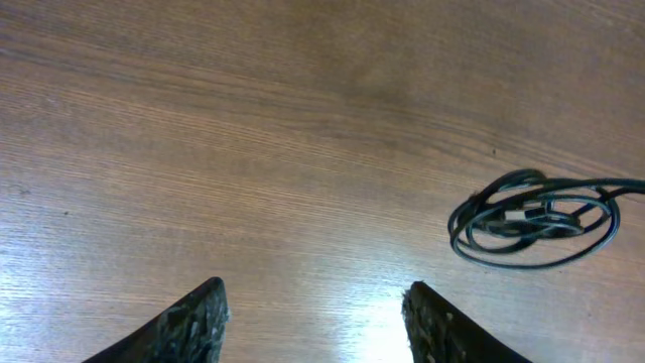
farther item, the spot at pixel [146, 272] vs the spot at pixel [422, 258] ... The spot at pixel [422, 258]
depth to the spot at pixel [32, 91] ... 23.8 cm
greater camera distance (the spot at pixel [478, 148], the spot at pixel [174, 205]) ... The spot at pixel [478, 148]
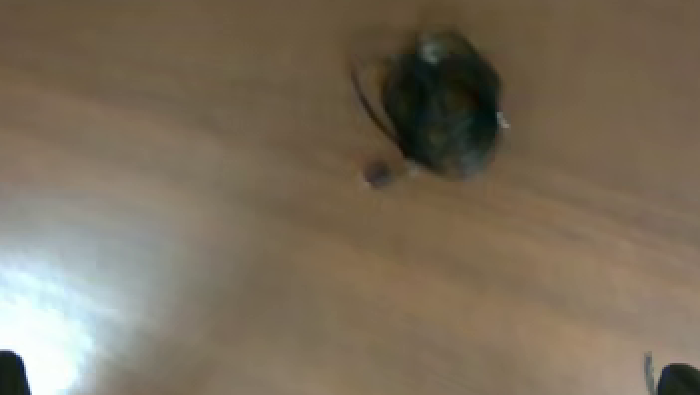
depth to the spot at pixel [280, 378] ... 49.9 cm
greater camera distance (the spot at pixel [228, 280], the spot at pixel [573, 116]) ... The spot at pixel [228, 280]
